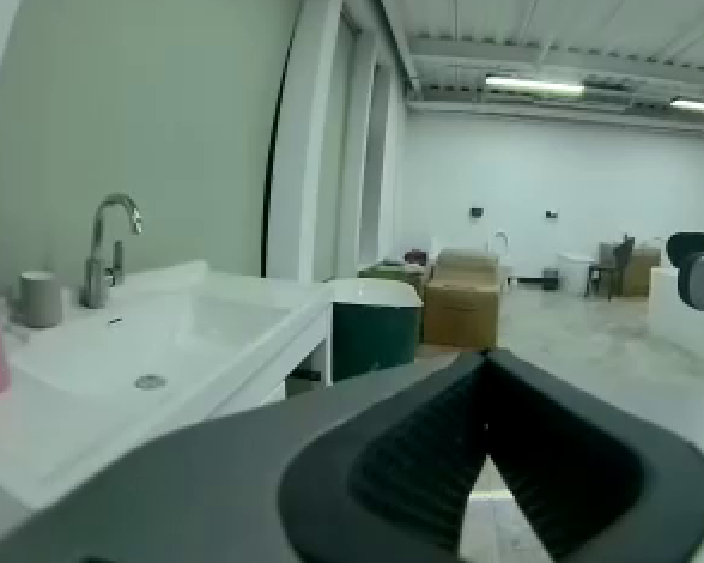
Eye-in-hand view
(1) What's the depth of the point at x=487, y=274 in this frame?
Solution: Close to 275.9cm.
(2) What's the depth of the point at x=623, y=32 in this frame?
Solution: Close to 215.8cm.
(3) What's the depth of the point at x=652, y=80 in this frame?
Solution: Close to 259.4cm.
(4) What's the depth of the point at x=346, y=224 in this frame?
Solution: Close to 292.7cm.
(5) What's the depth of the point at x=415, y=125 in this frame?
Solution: Close to 427.7cm.
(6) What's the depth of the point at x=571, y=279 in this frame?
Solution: Close to 415.9cm.
